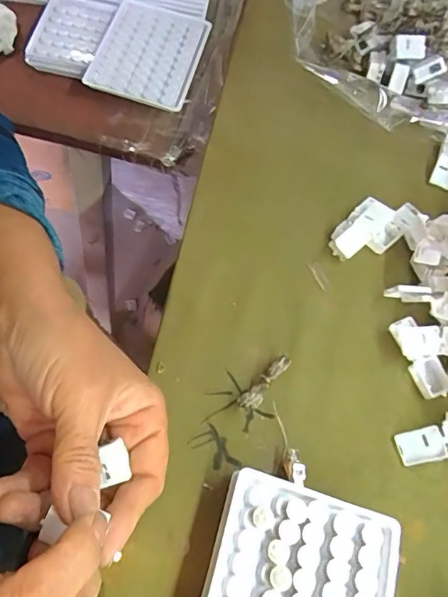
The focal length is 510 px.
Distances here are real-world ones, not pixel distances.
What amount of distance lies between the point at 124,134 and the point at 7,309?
0.267 m

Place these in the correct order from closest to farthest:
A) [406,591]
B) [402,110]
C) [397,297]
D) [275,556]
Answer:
[275,556] → [406,591] → [397,297] → [402,110]

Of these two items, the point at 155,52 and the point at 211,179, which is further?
the point at 155,52

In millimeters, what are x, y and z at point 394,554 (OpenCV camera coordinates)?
(91, 138, 282)

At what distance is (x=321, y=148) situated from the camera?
1.482 ft

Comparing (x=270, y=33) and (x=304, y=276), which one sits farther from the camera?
(x=270, y=33)

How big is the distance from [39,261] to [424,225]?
0.279m

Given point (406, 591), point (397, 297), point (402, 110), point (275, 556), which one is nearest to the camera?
point (275, 556)

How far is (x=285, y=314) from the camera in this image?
0.368 metres

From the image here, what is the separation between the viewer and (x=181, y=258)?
1.249 ft

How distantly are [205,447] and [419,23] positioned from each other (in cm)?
41.5

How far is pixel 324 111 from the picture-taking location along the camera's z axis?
455 mm

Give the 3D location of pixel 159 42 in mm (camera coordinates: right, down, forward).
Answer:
(-65, -255, 499)

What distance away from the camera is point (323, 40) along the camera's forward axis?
0.489 metres

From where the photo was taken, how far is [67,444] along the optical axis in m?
0.219

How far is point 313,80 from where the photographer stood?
17.94 inches

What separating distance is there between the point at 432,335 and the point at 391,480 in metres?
0.100

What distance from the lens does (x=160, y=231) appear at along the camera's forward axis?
1.243 metres

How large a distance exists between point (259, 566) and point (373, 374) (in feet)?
0.494

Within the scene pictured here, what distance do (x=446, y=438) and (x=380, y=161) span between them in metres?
0.245

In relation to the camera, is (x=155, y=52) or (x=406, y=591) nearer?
(x=406, y=591)

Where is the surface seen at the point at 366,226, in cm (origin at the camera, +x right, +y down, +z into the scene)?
(10.7, -5.5, 39.2)

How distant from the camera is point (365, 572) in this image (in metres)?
0.275
